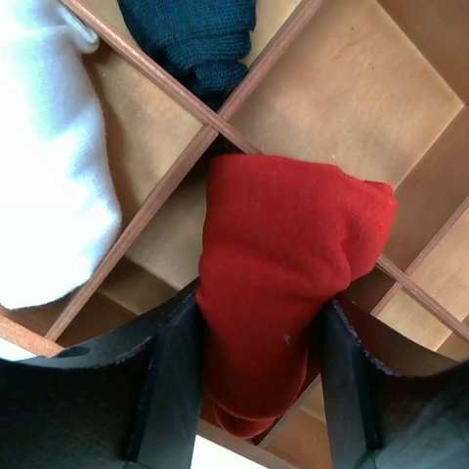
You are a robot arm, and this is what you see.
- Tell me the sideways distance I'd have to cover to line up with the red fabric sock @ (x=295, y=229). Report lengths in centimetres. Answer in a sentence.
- That's 1.0 cm to the right.
